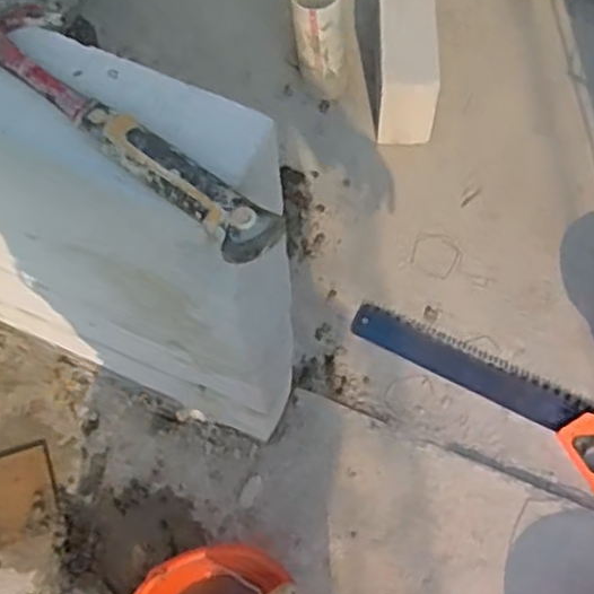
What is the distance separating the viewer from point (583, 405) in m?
1.336

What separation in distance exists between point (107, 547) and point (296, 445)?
33.4 centimetres

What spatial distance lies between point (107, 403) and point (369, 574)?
0.516 metres

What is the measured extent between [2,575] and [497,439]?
82.9 centimetres

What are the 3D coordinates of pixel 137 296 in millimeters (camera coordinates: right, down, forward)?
(-156, -1, 788)

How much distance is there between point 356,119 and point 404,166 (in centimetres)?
13.4

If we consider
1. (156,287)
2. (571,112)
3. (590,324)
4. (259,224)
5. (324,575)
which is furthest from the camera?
(571,112)

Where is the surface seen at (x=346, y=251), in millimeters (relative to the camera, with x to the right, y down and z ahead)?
(93, -86, 1459)

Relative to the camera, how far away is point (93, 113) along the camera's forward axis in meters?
0.528

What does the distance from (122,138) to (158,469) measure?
89.6 centimetres

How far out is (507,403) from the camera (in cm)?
134.8

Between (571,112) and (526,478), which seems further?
(571,112)

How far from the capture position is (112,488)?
4.329 ft

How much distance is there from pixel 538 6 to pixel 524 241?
566mm

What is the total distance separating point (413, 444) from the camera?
131.5 centimetres

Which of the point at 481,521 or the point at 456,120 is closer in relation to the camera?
the point at 481,521

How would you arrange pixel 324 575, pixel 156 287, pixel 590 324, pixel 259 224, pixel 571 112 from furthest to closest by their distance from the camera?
pixel 571 112 → pixel 590 324 → pixel 324 575 → pixel 156 287 → pixel 259 224

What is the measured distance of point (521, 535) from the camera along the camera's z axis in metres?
1.253

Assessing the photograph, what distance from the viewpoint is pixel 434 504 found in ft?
4.188

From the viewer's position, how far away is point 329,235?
1469 mm

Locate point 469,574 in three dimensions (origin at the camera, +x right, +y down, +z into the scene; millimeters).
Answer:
(275, 441, 1240)

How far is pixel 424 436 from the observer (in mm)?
1324

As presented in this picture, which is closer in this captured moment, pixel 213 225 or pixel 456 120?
pixel 213 225
